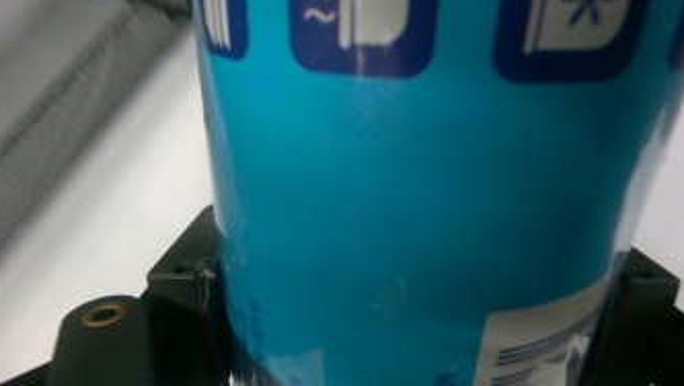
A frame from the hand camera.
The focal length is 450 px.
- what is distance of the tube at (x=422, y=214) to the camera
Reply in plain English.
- Close to 1.9 inches.
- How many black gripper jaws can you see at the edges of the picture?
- There are two black gripper jaws in view.
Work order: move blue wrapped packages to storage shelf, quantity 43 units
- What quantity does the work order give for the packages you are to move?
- The work order gives a quantity of 43 units.
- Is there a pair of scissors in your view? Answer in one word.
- No
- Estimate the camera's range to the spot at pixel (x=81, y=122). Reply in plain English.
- Roughly 11.3 inches from the viewpoint.
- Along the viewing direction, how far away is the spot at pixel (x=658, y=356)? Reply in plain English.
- It's 2.8 inches away.
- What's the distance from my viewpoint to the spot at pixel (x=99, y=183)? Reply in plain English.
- Somewhere near 11.7 inches.
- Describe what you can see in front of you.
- A shiny blue, rounded package fills most of the view, with dark blue icon squares along the top and a pale printed label at the lower right. Black gripper parts show on both sides of it. Behind it is a plain white surface, with a grey textured strip at the upper left.
